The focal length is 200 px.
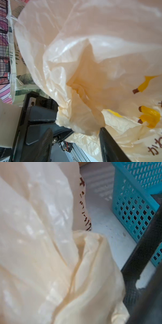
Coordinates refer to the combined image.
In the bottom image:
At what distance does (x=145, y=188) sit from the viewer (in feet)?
1.40

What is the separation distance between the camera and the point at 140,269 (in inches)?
4.11

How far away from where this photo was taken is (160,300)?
2.09 inches

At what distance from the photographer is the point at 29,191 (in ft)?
0.22

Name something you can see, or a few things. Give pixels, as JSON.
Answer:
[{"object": "twist", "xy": [65, 292]}]

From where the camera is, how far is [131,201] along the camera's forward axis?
1.010 feet

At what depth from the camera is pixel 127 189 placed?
0.30 m
